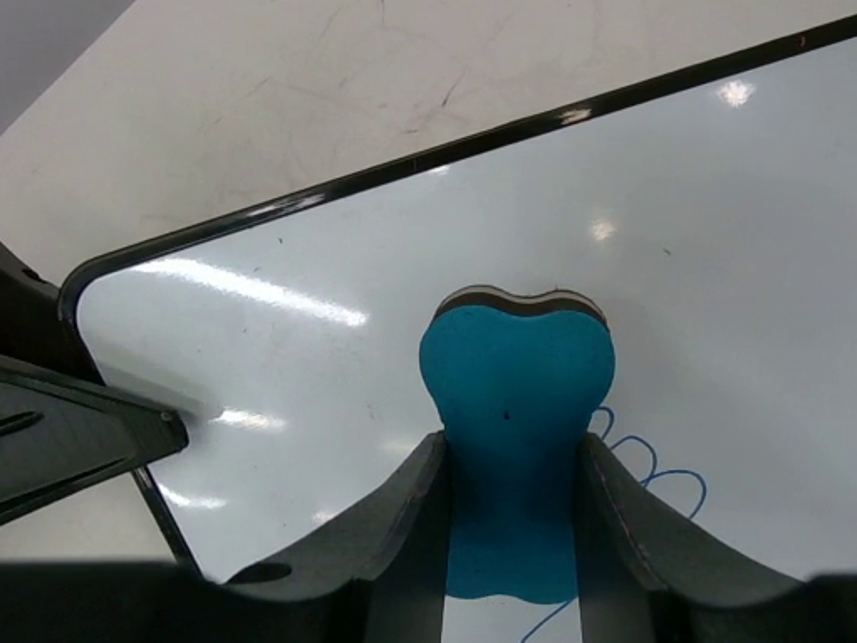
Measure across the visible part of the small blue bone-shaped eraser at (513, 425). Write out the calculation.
Actual size ≈ 6.4 cm
Edges: (506, 595), (519, 298)
Size in pixels = √((519 − 506)² + (595 − 298)²) = 297 px
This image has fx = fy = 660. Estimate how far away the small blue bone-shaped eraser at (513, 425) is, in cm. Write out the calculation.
Depth = focal length × actual size / size in pixels = 660 × 6.4 / 297 = 14.2 cm
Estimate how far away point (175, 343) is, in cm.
19.9
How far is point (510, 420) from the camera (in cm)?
13.6
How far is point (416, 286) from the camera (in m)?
0.199
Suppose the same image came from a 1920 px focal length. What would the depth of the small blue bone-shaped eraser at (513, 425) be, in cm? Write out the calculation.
Depth = focal length × actual size / size in pixels = 1920 × 6.4 / 297 = 41.4 cm
